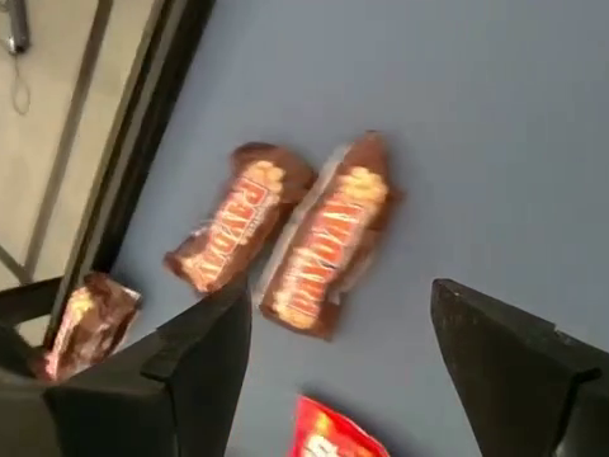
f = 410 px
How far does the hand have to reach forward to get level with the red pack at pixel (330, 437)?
Roughly 58 mm.
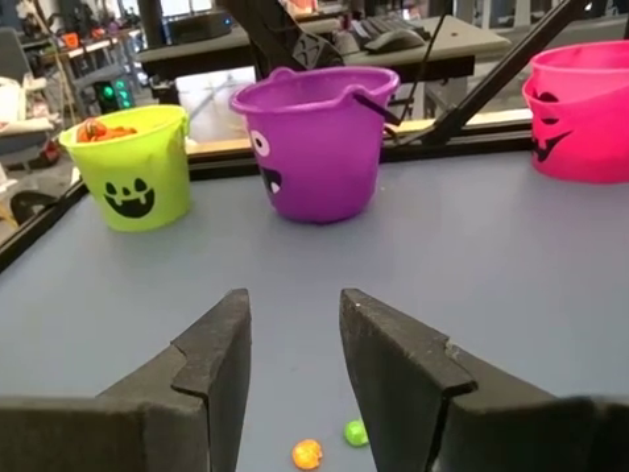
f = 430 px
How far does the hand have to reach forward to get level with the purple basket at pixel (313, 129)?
Roughly 289 mm.
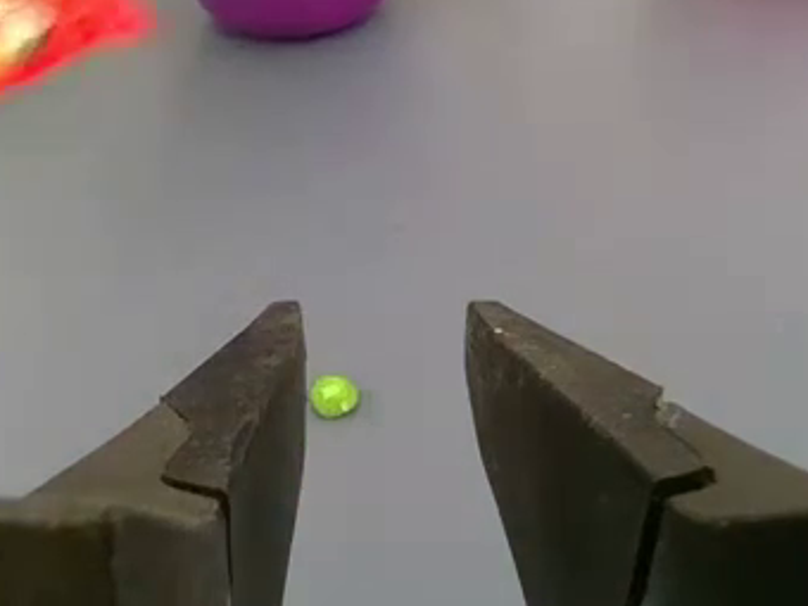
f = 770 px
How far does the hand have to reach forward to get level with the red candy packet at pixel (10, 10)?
Roughly 137 mm.
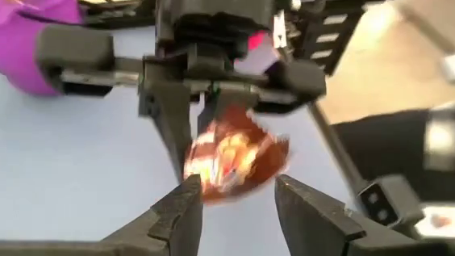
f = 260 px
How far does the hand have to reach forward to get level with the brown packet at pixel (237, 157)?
Roughly 24 mm.
